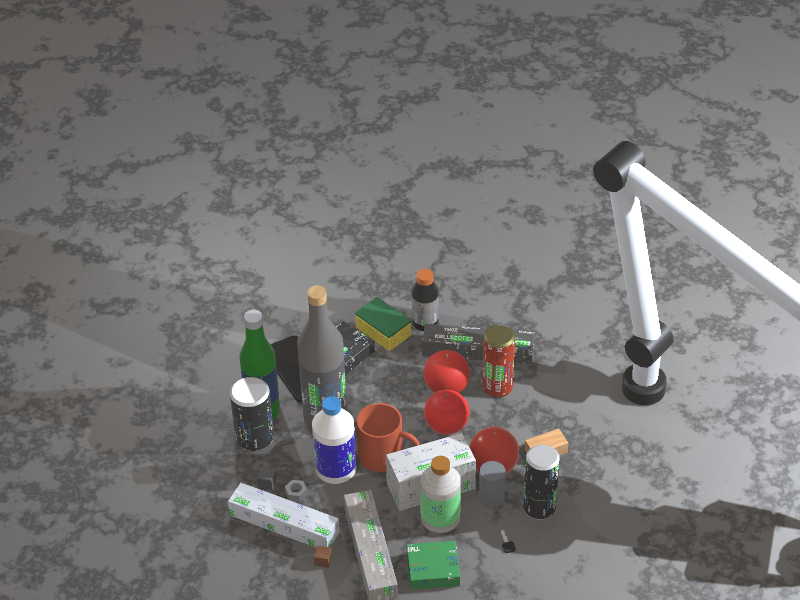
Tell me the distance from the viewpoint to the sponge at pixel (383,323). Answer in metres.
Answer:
3.10 metres
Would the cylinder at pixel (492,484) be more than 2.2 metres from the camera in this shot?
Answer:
yes
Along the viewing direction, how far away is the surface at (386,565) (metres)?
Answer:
2.73 metres
